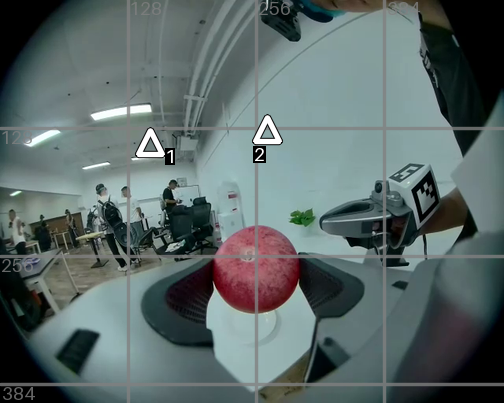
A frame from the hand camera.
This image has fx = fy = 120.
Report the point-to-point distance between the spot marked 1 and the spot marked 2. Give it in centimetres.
435.4
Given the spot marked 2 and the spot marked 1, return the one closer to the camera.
spot marked 2
